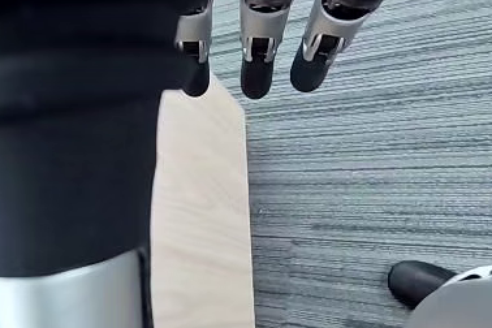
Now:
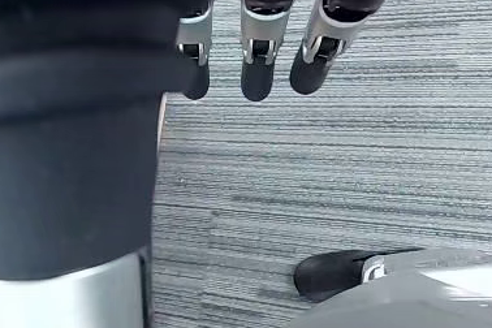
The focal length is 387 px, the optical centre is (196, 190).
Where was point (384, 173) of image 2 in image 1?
[478, 194]
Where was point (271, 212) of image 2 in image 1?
[354, 240]
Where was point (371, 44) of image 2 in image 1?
[452, 62]
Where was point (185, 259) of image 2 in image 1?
[267, 288]
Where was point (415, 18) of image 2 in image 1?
out of view
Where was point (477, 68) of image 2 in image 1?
out of view
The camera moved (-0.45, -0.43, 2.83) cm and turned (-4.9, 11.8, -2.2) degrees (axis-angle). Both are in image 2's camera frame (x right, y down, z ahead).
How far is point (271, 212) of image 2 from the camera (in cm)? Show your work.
In image 1: (354, 240)
Lens distortion: small
Corrected for the turn = (354, 240) rotated by (4.9, -11.8, 2.2) degrees = (265, 209)
Parallax in x = 265 - 271 = -6 px, too small to triangulate
Depth ≈ 62.1 cm
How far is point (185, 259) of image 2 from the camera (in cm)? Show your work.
In image 1: (267, 288)
Lens distortion: small
Corrected for the turn = (267, 288) rotated by (4.9, -11.8, 2.2) degrees = (183, 253)
Parallax in y = 253 - 259 = -6 px, too small to triangulate
Depth ≈ 65.1 cm
